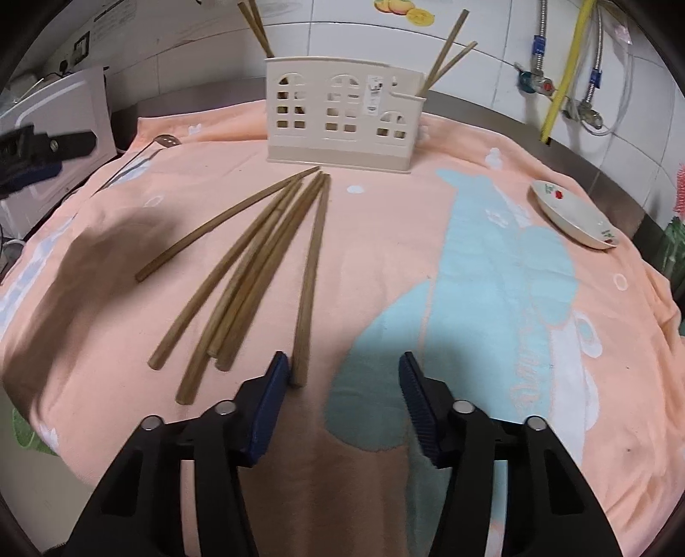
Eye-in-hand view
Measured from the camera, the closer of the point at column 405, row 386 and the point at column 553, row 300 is the point at column 405, row 386.
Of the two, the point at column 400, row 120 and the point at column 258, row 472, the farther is the point at column 400, row 120.
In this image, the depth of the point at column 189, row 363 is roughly 4.9 in.
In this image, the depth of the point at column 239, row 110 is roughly 14.1 in.
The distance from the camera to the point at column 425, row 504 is 3.5 in.
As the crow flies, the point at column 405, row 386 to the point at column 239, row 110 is 19.0 in.
